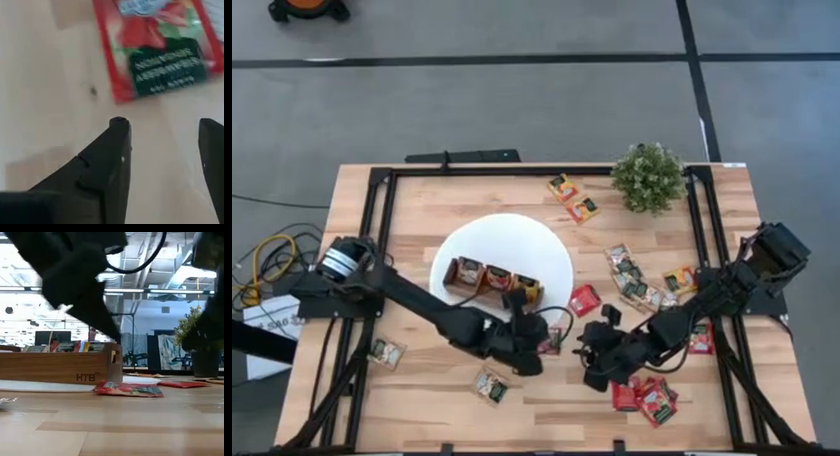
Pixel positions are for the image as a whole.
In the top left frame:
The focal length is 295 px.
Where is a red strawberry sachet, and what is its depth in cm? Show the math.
Position in the image: (159, 33)
Opposite edges: (103, 53), (209, 20)
Span in the image = √((209 − 103)² + (53 − 20)²) = 111 px
Real span ≈ 6.6 cm
Depth = focal length × real span ÷ span in the image = 295 × 6.6 ÷ 111 = 17.5 cm
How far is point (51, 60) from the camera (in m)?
0.180
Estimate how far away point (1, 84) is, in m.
0.177
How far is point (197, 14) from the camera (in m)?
0.178
